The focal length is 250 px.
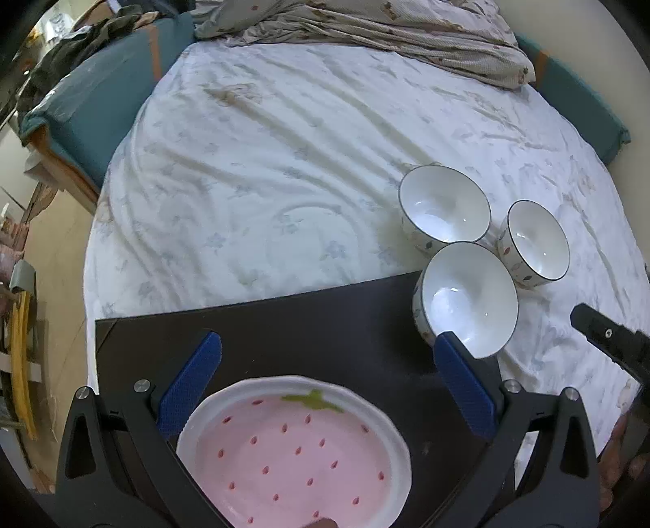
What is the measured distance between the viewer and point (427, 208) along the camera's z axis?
0.985ft

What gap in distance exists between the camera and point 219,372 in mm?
213

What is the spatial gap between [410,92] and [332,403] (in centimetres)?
53.1

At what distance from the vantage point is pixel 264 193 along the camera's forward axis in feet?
0.99

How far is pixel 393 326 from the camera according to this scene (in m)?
0.24

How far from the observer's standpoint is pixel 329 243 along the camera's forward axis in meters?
0.28

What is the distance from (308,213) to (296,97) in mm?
258

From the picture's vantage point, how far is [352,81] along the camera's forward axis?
0.42 m

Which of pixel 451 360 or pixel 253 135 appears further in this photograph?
pixel 253 135

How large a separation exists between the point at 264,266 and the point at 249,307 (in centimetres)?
4.7

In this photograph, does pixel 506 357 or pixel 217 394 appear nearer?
pixel 217 394

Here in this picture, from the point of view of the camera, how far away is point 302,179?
313mm

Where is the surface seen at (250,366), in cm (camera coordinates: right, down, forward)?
(-7.3, 10.2, 21.9)

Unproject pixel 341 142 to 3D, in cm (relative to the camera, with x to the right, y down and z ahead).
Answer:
(2.1, -17.3, 33.7)

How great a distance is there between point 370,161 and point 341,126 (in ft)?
0.28

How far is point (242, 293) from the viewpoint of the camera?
25.0cm

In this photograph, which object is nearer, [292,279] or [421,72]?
[292,279]
